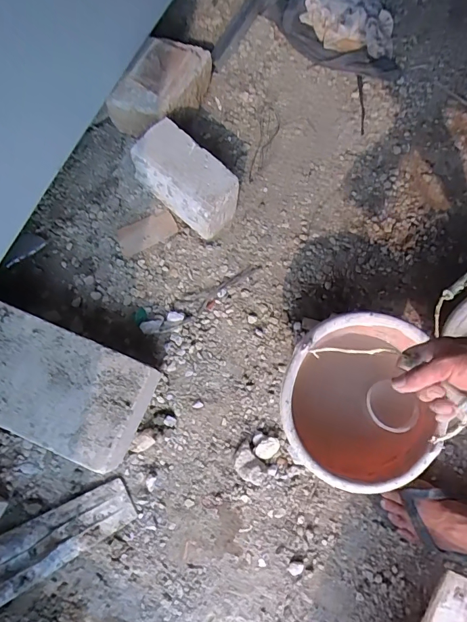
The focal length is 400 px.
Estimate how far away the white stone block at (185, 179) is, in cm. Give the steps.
Endpoints: (141, 136), (231, 220)
Real size ≈ 26.2 cm
Size in the image = √((231 - 141)² + (220 - 136)²) = 123 px
Depth = focal length × real size / size in the image = 400 × 26.2 / 123 = 85.2 cm
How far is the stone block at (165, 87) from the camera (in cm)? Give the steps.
Endpoints: (196, 45), (130, 136)
Real size ≈ 25.7 cm
Size in the image = √((196 - 130)² + (136 - 45)²) = 112 px
Depth = focal length × real size / size in the image = 400 × 25.7 / 112 = 91.8 cm
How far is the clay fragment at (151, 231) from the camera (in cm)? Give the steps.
Endpoints: (119, 246), (175, 220)
Real size ≈ 13.9 cm
Size in the image = √((175 - 119)² + (246 - 220)²) = 62 px
Depth = focal length × real size / size in the image = 400 × 13.9 / 62 = 89.7 cm
